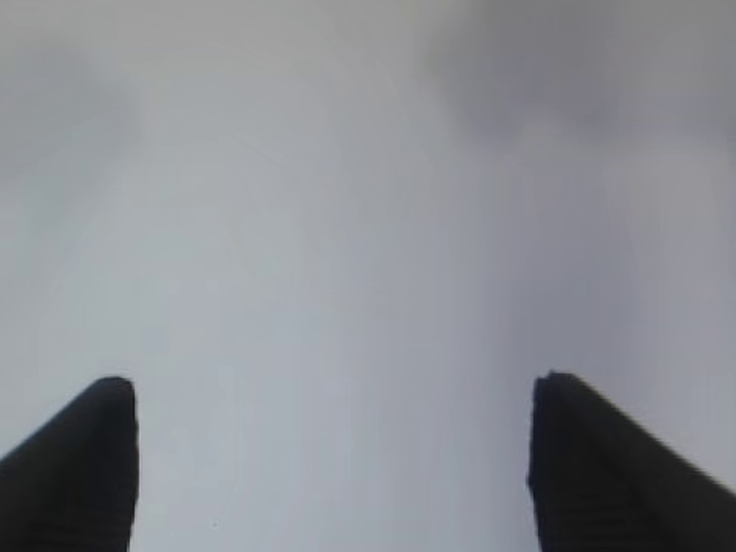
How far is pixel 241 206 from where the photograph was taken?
0.331 metres

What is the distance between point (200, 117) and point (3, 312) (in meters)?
0.118

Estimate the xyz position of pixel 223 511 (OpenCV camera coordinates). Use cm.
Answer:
(-6.1, 10.0, 33.5)

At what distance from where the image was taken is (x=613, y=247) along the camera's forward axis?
0.339 m

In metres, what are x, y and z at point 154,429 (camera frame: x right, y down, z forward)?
(-0.091, 0.065, 0.332)

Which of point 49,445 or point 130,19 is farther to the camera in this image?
point 130,19

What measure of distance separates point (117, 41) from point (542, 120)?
186mm

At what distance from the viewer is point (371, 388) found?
336mm

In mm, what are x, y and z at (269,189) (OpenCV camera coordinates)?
(-42, -37, 331)

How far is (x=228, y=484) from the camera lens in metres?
0.335

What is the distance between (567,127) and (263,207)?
0.135m

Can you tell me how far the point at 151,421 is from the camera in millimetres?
332

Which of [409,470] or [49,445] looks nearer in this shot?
[49,445]

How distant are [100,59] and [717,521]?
309mm

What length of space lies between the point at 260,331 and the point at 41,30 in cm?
16.0

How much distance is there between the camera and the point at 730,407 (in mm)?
344

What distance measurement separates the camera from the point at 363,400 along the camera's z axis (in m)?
0.336

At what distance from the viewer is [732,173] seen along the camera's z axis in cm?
34.1

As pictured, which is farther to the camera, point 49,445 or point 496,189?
point 496,189

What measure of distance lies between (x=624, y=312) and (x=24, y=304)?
0.255 metres

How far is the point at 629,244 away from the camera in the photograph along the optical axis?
34.0 cm
